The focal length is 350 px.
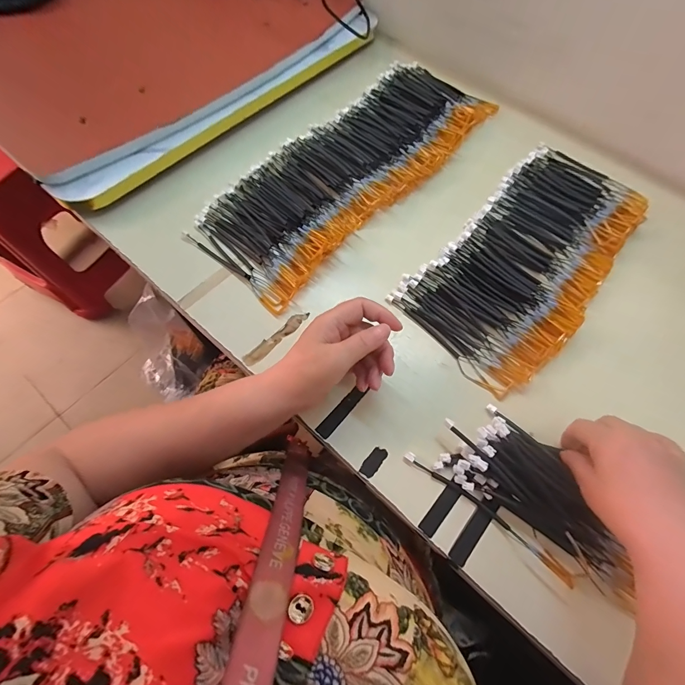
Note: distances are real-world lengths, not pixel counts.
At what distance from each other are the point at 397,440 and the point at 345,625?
0.542 feet

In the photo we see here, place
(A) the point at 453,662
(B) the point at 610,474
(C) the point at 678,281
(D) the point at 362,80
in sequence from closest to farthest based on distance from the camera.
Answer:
(A) the point at 453,662, (B) the point at 610,474, (C) the point at 678,281, (D) the point at 362,80

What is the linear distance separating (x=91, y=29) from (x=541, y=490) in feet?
3.848

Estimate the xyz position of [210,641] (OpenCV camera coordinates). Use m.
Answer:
(-0.068, 0.152, 0.178)

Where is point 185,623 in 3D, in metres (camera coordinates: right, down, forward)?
(-0.079, 0.141, 0.175)

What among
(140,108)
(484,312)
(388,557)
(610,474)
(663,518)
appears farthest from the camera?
(140,108)

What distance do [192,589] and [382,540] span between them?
0.168 meters

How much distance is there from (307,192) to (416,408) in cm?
31.9

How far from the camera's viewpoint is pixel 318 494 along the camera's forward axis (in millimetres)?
313

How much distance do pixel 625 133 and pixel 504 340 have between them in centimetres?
35.2

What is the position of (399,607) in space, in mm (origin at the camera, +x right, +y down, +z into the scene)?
(36, 167, 219)

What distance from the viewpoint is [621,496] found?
0.251 m

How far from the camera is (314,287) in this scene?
42.4 centimetres

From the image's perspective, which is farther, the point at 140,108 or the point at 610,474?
the point at 140,108

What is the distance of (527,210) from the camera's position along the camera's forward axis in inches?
18.29

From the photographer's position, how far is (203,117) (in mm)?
462

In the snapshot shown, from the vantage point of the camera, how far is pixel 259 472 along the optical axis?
1.066ft

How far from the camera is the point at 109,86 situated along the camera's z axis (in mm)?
867

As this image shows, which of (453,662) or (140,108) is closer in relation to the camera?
(453,662)

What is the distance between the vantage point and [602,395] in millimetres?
377

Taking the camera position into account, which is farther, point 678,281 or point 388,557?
point 678,281

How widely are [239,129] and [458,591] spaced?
0.874 m

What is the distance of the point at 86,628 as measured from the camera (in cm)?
16.2
